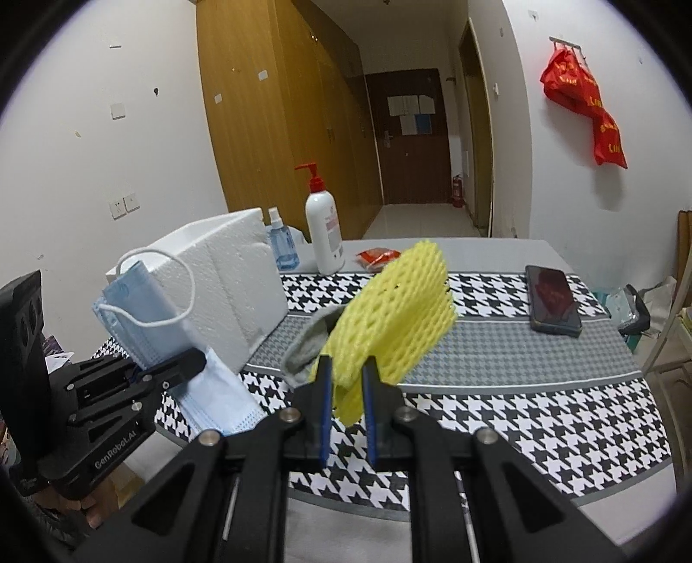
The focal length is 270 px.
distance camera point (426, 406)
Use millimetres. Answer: 224
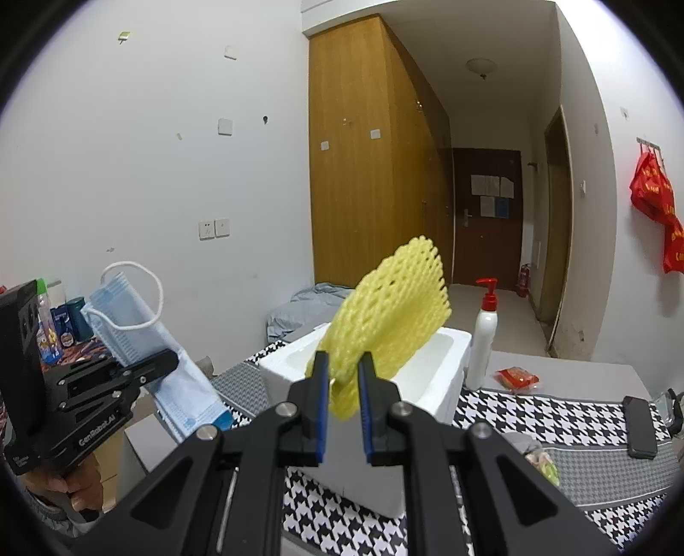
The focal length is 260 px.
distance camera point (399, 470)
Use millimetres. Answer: 172
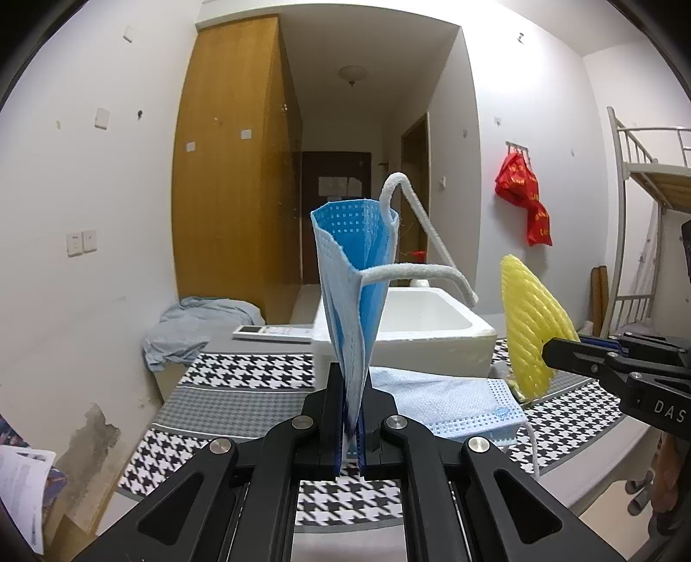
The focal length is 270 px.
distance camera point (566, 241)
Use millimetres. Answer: 1477
